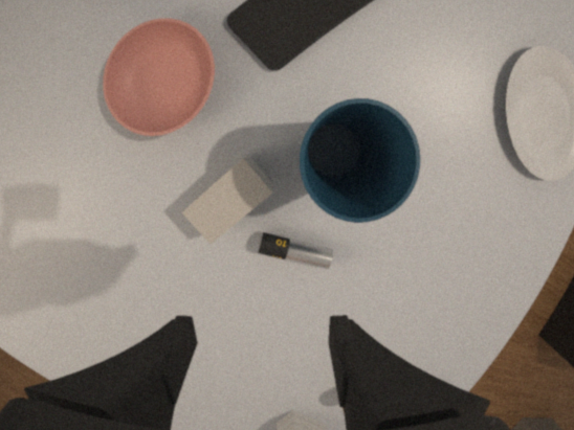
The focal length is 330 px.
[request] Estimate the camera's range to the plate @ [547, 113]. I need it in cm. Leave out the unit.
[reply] 28.7
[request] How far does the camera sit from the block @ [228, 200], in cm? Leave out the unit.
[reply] 26.7
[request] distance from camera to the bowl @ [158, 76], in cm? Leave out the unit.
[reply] 27.2
